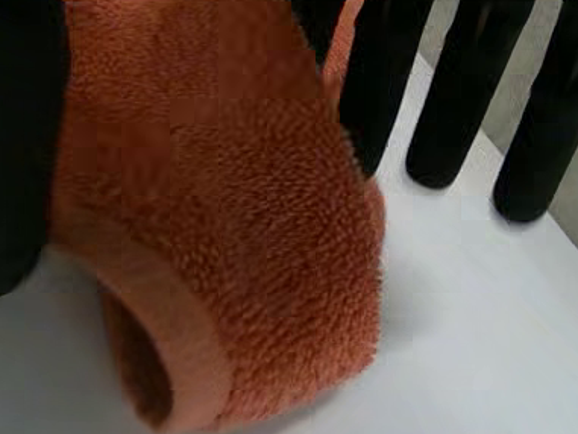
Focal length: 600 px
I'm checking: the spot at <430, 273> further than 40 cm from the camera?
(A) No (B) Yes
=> A
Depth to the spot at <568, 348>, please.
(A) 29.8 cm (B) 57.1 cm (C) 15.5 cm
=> A
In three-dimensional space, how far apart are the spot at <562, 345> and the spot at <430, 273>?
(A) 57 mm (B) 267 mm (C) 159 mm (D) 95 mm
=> D
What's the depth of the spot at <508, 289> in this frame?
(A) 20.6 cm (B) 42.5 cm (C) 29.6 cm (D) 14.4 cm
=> C
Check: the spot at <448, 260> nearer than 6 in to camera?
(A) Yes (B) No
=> B
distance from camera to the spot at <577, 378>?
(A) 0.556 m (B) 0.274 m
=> B
